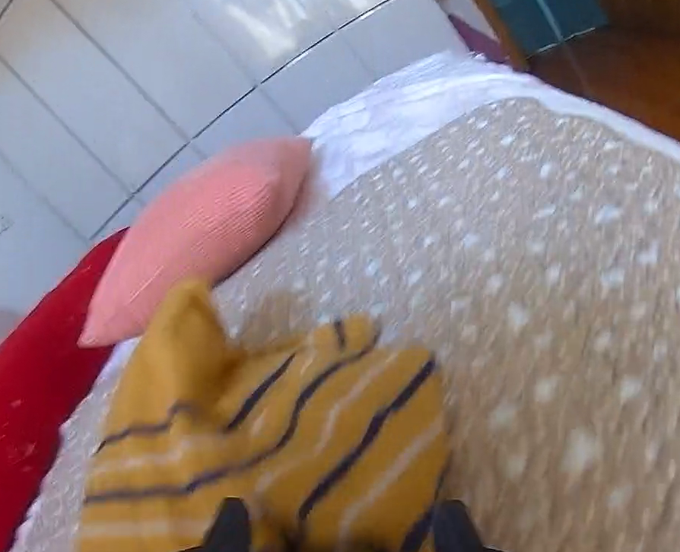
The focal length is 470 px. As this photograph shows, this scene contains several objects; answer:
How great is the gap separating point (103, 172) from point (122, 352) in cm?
167.9

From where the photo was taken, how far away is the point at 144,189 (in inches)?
87.53

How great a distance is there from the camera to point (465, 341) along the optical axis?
255 millimetres

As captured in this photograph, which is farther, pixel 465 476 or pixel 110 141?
pixel 110 141

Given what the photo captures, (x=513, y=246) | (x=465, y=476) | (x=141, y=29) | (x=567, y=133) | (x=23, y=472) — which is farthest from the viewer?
(x=141, y=29)

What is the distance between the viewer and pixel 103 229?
91.71 inches

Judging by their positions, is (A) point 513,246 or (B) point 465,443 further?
(A) point 513,246

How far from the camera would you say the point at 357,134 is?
859 millimetres

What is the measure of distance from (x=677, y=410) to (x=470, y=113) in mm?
490

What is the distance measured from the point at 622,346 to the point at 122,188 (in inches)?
95.83

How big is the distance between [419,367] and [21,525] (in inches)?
28.49

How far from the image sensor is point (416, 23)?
1.836 m

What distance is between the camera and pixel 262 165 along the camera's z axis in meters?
0.619

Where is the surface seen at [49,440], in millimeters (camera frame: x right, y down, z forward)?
(-521, 263, 680)

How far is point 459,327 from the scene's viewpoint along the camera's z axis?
0.268m

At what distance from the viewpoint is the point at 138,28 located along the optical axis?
5.953ft

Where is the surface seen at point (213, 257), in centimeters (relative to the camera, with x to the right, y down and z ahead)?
(-16.9, -2.9, 61.9)
